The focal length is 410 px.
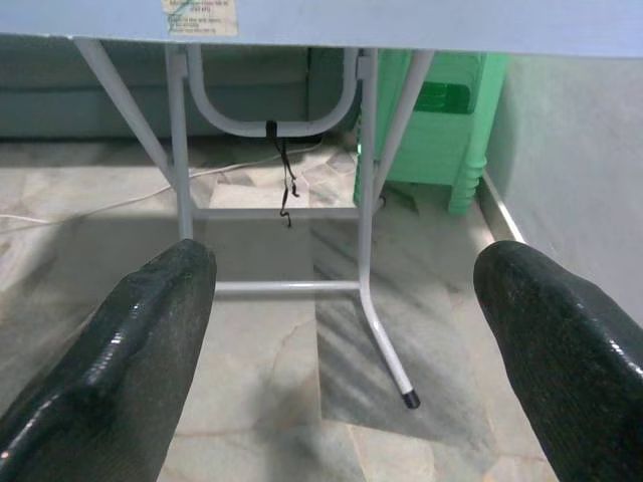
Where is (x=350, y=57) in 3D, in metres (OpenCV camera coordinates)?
(0.054, -0.306, 0.698)

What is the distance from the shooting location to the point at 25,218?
115.4cm

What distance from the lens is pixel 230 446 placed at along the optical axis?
2.473 feet

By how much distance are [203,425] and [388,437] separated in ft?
1.152

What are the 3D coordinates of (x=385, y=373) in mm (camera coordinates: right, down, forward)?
(139, 286, 853)

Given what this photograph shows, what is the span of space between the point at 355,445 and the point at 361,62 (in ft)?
2.263

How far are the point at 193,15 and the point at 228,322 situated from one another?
0.816 m

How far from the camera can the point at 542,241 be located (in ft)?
3.145

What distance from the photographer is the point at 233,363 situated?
2.829 ft

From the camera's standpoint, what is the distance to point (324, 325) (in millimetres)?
926

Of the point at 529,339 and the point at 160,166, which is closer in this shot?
the point at 529,339

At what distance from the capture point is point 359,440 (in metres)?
0.764

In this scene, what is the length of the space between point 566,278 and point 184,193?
76.5 cm

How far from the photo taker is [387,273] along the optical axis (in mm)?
1056

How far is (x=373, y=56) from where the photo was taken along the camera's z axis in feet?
2.281

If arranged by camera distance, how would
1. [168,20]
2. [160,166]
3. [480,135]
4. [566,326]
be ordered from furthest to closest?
[480,135], [160,166], [168,20], [566,326]

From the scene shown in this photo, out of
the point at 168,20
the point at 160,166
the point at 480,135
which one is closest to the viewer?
the point at 168,20

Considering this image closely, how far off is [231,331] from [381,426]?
373 millimetres

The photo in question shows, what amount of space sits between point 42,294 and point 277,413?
2.081ft

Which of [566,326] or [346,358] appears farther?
[346,358]

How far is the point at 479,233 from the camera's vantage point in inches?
46.35

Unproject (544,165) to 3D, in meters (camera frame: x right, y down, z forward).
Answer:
(0.525, -0.166, 0.947)

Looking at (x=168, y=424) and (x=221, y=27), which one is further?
(x=221, y=27)
